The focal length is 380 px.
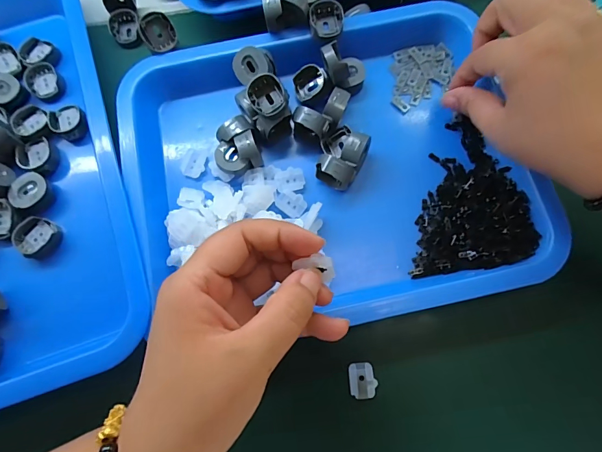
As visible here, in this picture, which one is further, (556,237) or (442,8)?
(442,8)

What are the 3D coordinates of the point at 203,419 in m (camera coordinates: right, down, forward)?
(-0.041, 0.081, 0.159)

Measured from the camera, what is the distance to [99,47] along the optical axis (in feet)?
1.050

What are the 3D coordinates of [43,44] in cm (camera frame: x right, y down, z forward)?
(-21.6, -15.2, 31.8)

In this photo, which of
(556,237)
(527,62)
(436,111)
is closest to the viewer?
(527,62)

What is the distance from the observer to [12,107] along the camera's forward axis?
0.984 feet

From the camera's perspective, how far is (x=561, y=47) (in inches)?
7.97

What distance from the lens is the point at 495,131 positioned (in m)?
0.243

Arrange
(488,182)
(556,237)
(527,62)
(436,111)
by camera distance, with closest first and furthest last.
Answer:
(527,62) < (556,237) < (488,182) < (436,111)

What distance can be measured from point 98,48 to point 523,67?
1.052 ft

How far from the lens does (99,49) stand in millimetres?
320

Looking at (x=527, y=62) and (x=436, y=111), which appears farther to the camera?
(x=436, y=111)

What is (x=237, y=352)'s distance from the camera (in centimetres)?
16.4

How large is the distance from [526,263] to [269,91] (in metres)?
0.210

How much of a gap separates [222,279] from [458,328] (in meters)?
0.188

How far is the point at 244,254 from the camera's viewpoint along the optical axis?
188 millimetres

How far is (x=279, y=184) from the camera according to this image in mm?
281

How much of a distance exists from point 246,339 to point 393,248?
0.145 meters

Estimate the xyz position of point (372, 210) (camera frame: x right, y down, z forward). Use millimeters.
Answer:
(54, -11, 283)

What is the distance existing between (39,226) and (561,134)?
1.124 feet

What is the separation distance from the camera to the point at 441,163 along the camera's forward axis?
289 mm

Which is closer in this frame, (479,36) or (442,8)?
(479,36)

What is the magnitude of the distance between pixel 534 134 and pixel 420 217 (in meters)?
0.090
